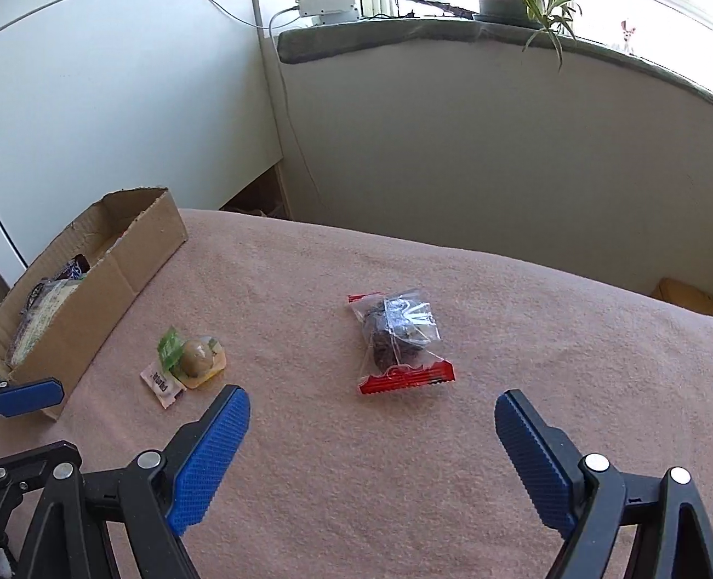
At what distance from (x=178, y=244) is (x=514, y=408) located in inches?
13.98

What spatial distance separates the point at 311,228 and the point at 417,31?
45.0cm

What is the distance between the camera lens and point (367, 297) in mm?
240

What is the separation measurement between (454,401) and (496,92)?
1.786ft

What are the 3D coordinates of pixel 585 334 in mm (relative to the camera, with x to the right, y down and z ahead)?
(160, 31, 196)

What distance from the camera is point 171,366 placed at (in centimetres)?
21.1

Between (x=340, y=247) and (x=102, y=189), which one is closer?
(x=340, y=247)

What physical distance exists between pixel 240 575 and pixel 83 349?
22.6cm

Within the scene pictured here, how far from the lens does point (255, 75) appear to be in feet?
2.035

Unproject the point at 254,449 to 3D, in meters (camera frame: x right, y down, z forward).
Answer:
(-0.061, 0.094, 0.176)

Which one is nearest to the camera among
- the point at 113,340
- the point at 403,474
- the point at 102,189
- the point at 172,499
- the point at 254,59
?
the point at 172,499

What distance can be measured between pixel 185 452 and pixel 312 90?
2.390 ft

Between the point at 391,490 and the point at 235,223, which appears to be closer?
the point at 391,490

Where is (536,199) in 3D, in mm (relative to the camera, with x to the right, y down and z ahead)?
(352, -180, 581)

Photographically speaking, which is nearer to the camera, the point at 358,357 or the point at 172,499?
the point at 172,499

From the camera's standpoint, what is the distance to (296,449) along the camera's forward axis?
175 millimetres

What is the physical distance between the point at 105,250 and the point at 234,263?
23.0 centimetres

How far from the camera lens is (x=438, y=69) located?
0.501 metres

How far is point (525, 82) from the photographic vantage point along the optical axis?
448 mm

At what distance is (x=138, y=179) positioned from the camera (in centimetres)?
46.2

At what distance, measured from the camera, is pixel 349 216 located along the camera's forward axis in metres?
0.811

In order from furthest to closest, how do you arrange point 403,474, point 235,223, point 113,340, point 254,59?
point 254,59 > point 235,223 > point 113,340 > point 403,474

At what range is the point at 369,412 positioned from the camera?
0.616 feet
